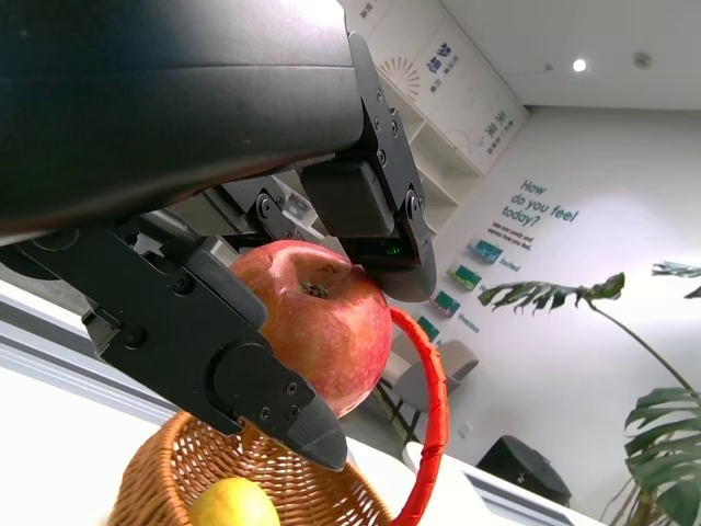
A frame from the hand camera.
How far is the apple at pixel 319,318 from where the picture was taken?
It's roughly 11.8 centimetres from the lens.

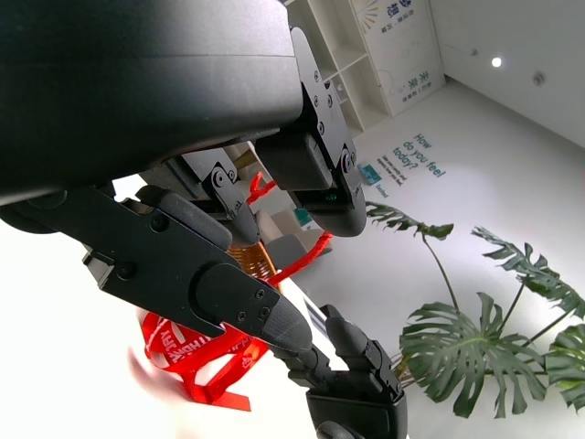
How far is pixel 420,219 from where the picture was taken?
It's roughly 320.0 centimetres from the lens.

